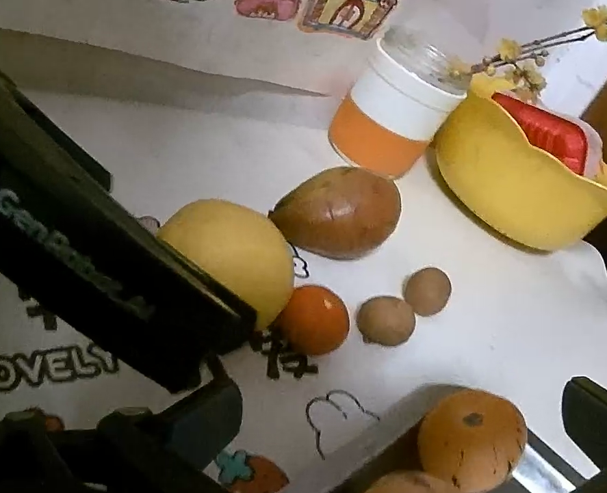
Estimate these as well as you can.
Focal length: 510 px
point (463, 379) camera distance = 10.7 inches
point (148, 50) z distance from camera = 11.8 inches
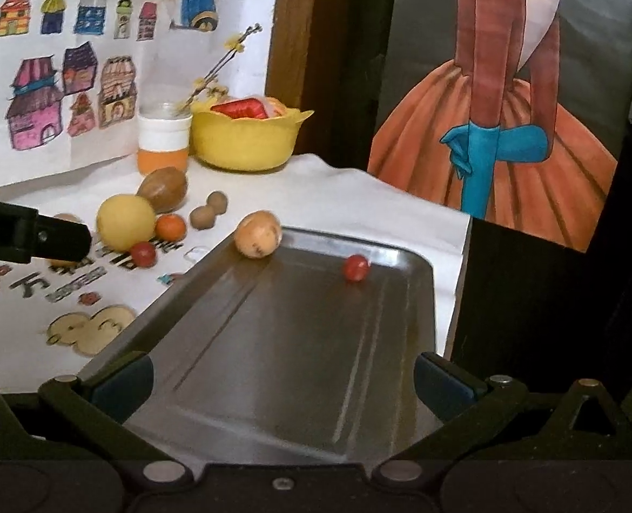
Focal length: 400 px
point (418, 206) camera distance = 24.8 inches
point (476, 408) z distance from camera = 3.0 inches
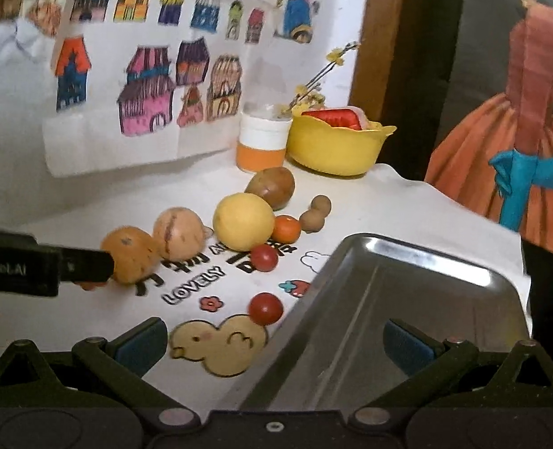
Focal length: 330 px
point (378, 382) camera distance = 8.0 inches
point (317, 391) z distance from camera = 7.5 inches
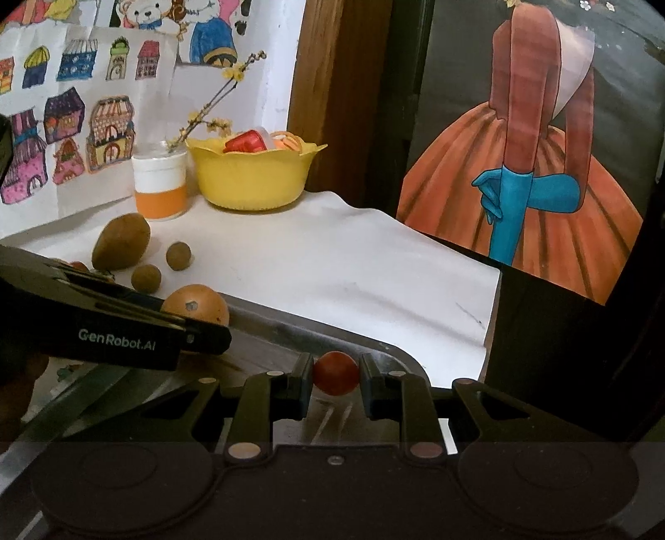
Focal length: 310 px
point (527, 345) camera distance = 27.8 inches
point (276, 180) z distance from camera = 15.8 inches
